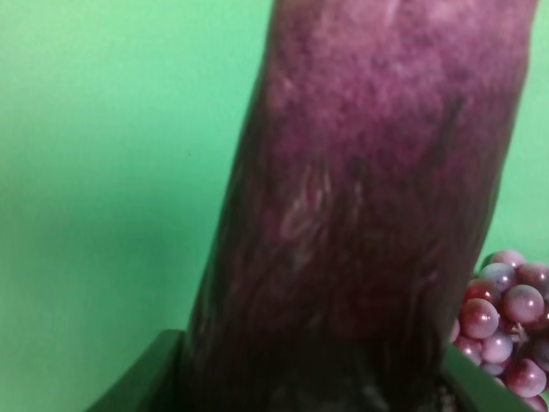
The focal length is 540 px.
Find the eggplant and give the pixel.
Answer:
(363,197)

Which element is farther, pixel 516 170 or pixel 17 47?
pixel 516 170

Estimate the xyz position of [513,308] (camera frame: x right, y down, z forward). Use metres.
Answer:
(0.119, 0.051, 0.271)

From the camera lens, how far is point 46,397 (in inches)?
12.22

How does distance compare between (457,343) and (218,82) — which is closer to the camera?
(457,343)

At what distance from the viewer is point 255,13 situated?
0.958 ft

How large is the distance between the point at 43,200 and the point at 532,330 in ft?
0.871

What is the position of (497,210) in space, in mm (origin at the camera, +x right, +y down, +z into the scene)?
(129, 3, 316)

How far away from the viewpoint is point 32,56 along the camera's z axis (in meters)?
0.286

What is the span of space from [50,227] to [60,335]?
0.062m

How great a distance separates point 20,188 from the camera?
0.294 meters

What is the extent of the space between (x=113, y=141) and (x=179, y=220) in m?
0.055

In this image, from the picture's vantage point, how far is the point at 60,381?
1.016 feet

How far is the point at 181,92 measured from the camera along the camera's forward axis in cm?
29.4

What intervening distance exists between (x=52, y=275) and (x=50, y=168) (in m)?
0.059

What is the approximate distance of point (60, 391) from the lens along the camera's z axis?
0.311 meters

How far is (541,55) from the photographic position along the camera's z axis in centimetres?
30.6
